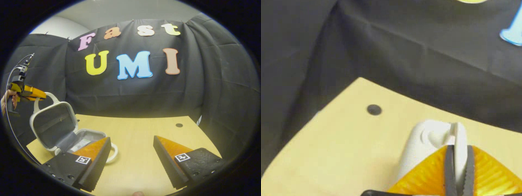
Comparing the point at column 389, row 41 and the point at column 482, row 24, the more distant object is the point at column 389, row 41.
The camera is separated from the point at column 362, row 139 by 62.0 cm.
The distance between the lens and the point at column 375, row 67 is 112.6 cm.
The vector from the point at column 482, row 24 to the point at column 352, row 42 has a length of 81.0 cm.
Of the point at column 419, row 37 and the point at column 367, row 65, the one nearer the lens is the point at column 419, row 37.
